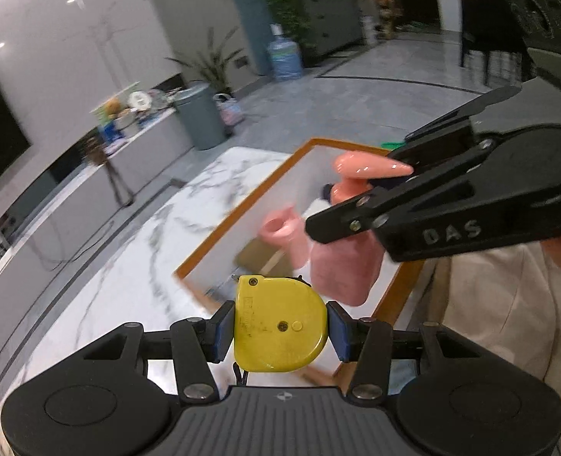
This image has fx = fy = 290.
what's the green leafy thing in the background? a potted plant
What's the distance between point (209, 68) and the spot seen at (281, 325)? Looks like 2.2 m.
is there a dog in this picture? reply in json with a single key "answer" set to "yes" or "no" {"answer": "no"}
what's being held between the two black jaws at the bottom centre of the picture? it's a round, yellow-orange object with a small black mark in the middle.
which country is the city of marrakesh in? marrakesh is in morocco.
